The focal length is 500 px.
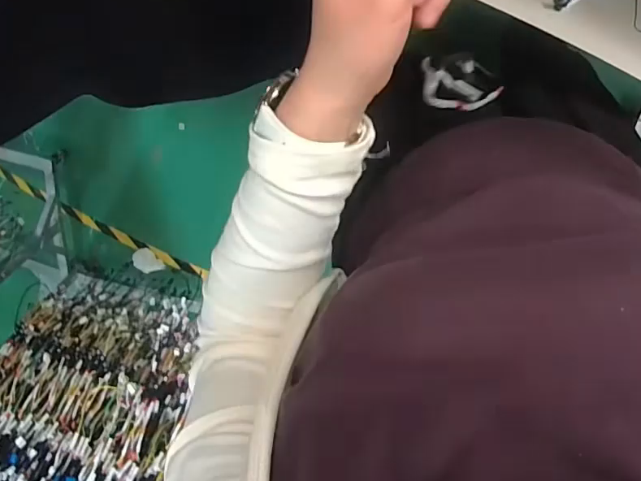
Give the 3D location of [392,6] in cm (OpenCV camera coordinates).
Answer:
(2.8, -10.3, 20.4)

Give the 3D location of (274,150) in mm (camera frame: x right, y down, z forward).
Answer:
(-26, -48, 273)

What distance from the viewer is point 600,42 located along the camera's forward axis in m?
0.395

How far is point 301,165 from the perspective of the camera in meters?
0.276

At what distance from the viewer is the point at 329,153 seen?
0.903 ft

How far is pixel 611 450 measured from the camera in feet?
0.509

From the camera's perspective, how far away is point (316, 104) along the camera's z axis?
0.248 metres

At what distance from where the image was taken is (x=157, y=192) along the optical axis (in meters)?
1.677

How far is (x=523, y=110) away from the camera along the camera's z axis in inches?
19.98

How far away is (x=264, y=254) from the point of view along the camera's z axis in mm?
320

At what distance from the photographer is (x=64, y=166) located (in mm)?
1789
